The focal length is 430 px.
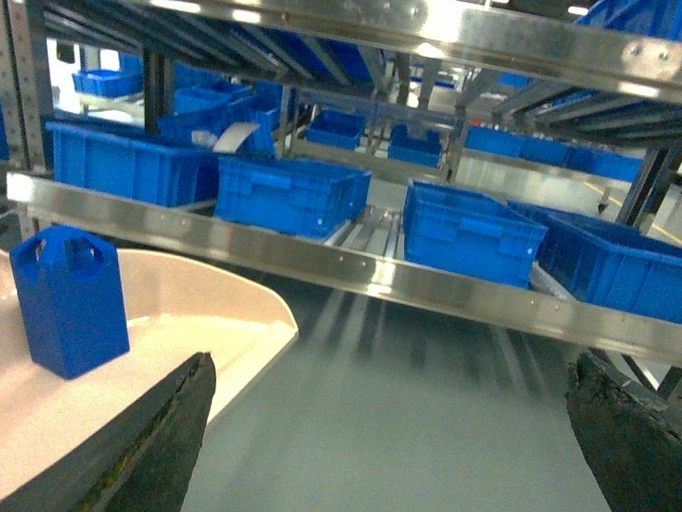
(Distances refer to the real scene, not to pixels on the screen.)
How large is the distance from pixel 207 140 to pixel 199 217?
1.892ft

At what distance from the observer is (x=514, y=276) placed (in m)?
1.06

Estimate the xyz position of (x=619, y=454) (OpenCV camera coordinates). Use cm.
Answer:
(5.0, 3.6, 7.9)

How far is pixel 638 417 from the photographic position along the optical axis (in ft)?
0.26

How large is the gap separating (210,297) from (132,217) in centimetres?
87.1

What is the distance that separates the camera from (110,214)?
1.08 metres

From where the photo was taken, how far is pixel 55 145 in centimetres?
115.9

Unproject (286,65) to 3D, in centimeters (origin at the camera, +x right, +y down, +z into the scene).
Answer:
(-26.4, -80.0, 170.8)

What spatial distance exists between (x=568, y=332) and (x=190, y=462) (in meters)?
1.08

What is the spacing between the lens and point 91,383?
26.3 centimetres

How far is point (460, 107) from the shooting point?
1.69 metres

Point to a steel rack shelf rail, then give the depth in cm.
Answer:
(352, 272), 103.2 cm

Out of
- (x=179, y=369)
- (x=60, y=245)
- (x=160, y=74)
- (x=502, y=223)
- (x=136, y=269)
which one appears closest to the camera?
(x=179, y=369)

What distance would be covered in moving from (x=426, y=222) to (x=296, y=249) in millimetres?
326

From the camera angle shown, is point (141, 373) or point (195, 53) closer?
point (141, 373)

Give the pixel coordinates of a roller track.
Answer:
(364, 232)

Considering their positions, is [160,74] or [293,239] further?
[160,74]

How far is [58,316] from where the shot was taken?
0.24 m

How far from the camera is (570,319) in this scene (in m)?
1.01
